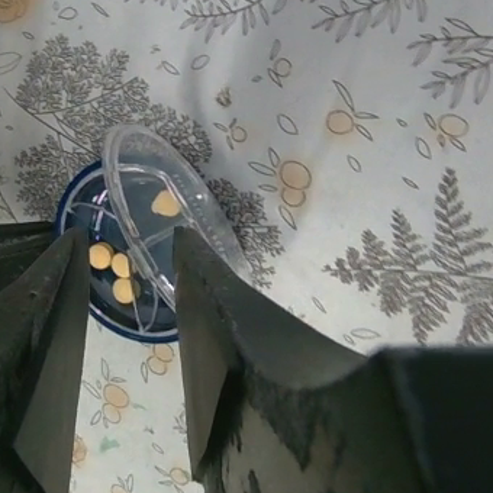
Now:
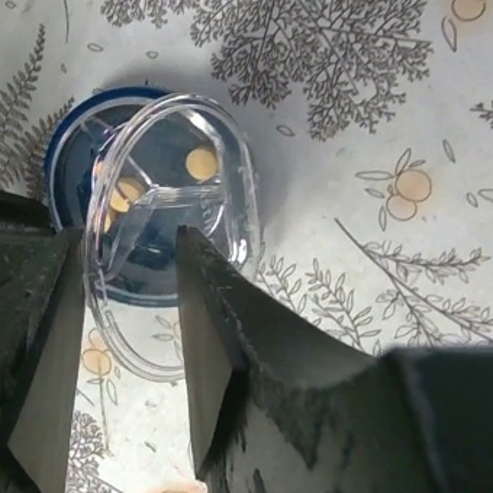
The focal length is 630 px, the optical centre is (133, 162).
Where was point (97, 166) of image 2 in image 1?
hidden
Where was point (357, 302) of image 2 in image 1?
hidden
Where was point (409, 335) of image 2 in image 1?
hidden
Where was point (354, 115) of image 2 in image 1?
hidden
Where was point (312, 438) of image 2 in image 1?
on the gripper
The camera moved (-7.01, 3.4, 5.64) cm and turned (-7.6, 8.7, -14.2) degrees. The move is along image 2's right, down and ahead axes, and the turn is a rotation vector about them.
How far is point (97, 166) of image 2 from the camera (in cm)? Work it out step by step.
Same point in image 1: hidden, so can't triangulate
Estimated depth ~ 20.7 cm
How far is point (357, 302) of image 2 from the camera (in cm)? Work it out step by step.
Same point in image 1: hidden, so can't triangulate
Estimated depth ~ 20.0 cm
